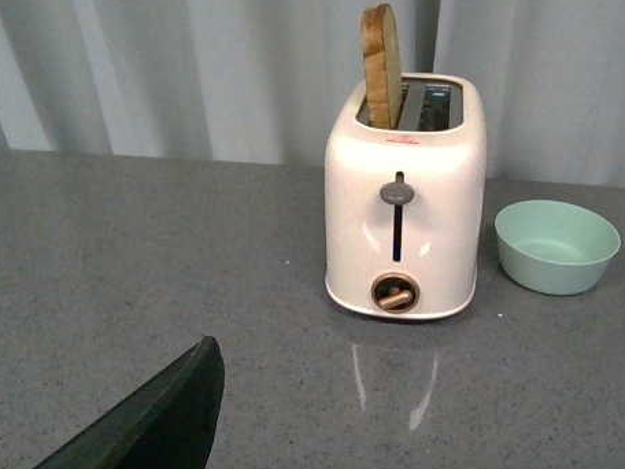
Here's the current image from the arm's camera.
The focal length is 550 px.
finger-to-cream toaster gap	28.9 centimeters.
